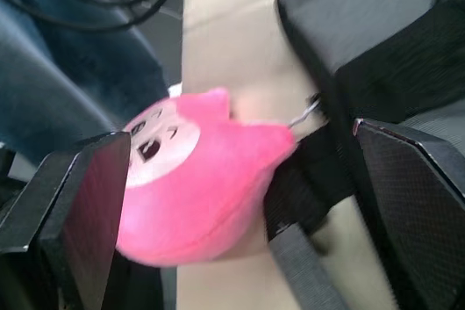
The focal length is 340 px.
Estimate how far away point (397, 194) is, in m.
0.080
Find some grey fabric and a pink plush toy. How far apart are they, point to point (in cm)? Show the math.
Grey fabric: at (318, 299), depth ~ 13.7 cm
Pink plush toy: at (202, 168), depth ~ 15.5 cm
Offset across the image ~ 6.9 cm
Depth offset = 15.5 - 13.7 = 1.8 cm
Straight-line distance = sqrt(offset across the image**2 + depth offset**2) = sqrt(6.9**2 + 1.8**2) = 7.1 cm
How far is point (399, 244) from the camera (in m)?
0.080
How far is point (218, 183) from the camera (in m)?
0.154
